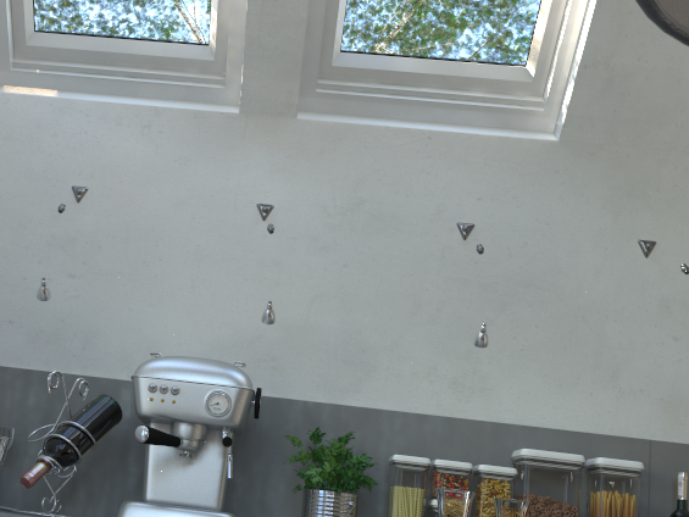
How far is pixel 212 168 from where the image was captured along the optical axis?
10.9 ft

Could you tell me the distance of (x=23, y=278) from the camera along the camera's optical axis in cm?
319

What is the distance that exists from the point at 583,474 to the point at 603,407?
207mm

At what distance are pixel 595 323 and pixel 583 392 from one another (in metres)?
0.21

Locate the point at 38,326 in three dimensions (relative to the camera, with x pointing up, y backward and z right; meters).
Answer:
(-0.20, -3.15, -0.93)

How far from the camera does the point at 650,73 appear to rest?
131 inches

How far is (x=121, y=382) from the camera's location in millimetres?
3126

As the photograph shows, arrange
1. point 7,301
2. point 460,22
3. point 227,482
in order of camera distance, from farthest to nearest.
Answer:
point 460,22 → point 7,301 → point 227,482

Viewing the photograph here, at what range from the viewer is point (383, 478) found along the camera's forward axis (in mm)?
3131

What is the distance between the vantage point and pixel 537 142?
3442 millimetres

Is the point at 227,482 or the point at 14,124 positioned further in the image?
the point at 14,124

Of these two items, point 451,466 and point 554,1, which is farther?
point 554,1

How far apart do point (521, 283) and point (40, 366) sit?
4.81 feet

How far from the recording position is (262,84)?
3331mm

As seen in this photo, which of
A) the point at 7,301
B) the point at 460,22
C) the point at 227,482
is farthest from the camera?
the point at 460,22

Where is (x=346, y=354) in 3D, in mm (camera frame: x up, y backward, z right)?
(-286, -3221, 3)

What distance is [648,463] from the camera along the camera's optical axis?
3.22m

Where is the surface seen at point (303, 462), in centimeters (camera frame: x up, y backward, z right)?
(-57, -298, -12)

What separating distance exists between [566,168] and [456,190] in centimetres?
34

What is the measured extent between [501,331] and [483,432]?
309 millimetres

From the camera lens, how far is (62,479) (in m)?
3.04

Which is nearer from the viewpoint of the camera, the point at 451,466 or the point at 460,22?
the point at 451,466

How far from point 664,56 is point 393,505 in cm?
151
